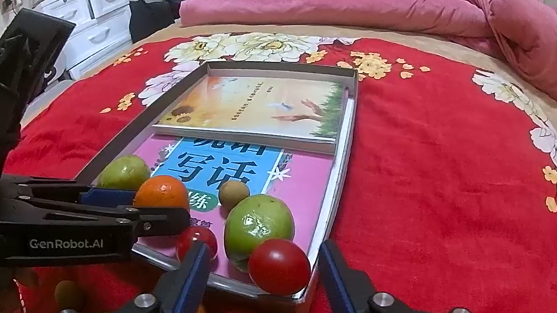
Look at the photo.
### After the tomato located at (280, 269) and the orange located at (160, 190) trade places, the tomato located at (280, 269) ends up on which side of where it started in the image, right or left?
left

### Suppose the tomato located at (280, 269) and the orange located at (160, 190) were aligned directly in front of the lens, one behind the other. Which would hide the other, the tomato located at (280, 269) or the orange located at (160, 190)?
the tomato

### To swap the orange located at (160, 190) and the tomato located at (280, 269), which way should someone at the camera slide the tomato located at (280, 269), left or right?
left

